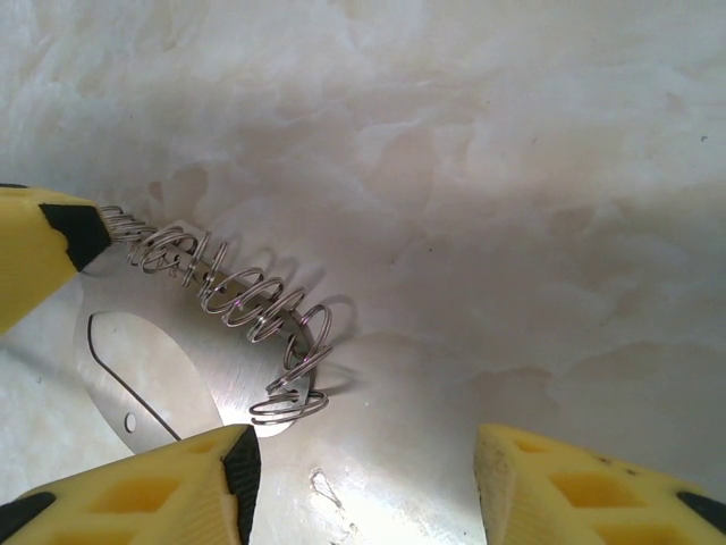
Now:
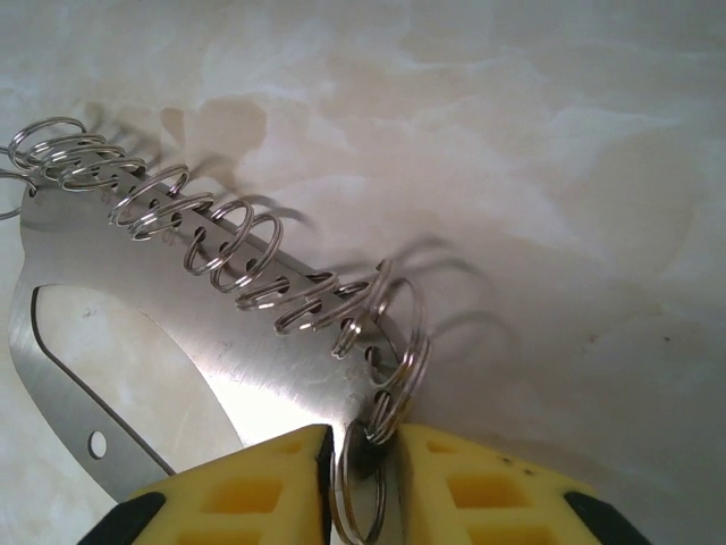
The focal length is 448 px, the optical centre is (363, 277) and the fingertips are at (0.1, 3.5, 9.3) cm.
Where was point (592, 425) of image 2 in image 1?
[400, 313]
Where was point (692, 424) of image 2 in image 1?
[450, 296]
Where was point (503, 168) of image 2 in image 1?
[336, 171]
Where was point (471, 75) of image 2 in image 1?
[314, 120]
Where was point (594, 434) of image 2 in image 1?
[402, 319]
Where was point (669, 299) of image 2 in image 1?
[428, 225]
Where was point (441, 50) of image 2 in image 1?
[298, 109]
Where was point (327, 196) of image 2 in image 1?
[245, 214]
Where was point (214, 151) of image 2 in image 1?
[181, 202]
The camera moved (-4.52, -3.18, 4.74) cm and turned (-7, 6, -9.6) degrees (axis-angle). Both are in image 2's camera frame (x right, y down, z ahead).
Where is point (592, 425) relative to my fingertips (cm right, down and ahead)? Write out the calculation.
In image 1: (400, 313)
Lens distortion: small
Without the rotation = (400, 313) rotated by (7, -6, 9.6) degrees = (351, 260)
Parallax in x = 351 - 592 = -241 px
Pixels from centre = 351 - 363 = -12 px
Depth = (focal length × move right - pixels from centre × move ahead) / parallax = (448 × (-4.52) - (-12) × 4.74) / (-241) = (-2024.96 - (-56.88)) / (-241) = -1968.08 / (-241) = 8.2 cm
Right of the camera = (x - centre x) × depth / focal length = (592 - 363) × 8.2 / 448 = 4.2 cm
Down from the camera = (y - centre y) × depth / focal length = (425 - 277) × 8.2 / 448 = 2.7 cm
From the fingertips = (right, down, depth) - fingertips = (4.2, 2.7, 8.2) - (0.1, 3.5, 9.3) = (4.1, -0.8, -1.1) cm
Is that point where the fingertips would close? maybe
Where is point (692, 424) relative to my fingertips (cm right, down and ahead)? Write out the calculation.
In image 1: (450, 296)
Lens distortion: small
Without the rotation = (450, 296) rotated by (7, -6, 9.6) degrees = (403, 252)
Parallax in x = 403 - 692 = -289 px
Pixels from centre = 403 - 363 = 40 px
Depth = (focal length × move right - pixels from centre × move ahead) / parallax = (448 × (-4.52) - 40 × 4.74) / (-289) = (-2024.96 - 189.6) / (-289) = -2214.56 / (-289) = 7.7 cm
Right of the camera = (x - centre x) × depth / focal length = (692 - 363) × 7.7 / 448 = 5.7 cm
Down from the camera = (y - centre y) × depth / focal length = (424 - 277) × 7.7 / 448 = 2.5 cm
From the fingertips = (right, down, depth) - fingertips = (5.7, 2.5, 7.7) - (0.1, 3.5, 9.3) = (5.6, -1.0, -1.6) cm
Is that point where the fingertips would close? no
